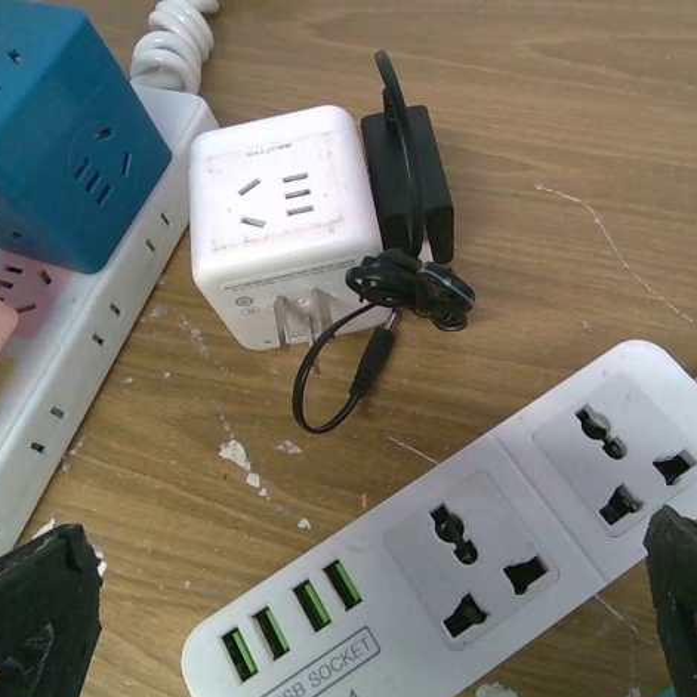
To reach the plug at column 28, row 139, what x, y, z offset in mm should be added to the fingertip position? Axes are the camera's: x right, y down, z forward. Answer: [-98, -95, 67]
In mm, how far is the white power strip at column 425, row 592 from the fingertips along x, y and z, given camera axes x right, y down, z forward? Positive values mean it lies in that axis's positive direction from the fingertips. Answer: [13, 27, 52]
In mm, what is the displacement from the camera's optical center to the white cube adapter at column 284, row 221? Use the axes x right, y down, z forward. Answer: [-25, -40, 168]
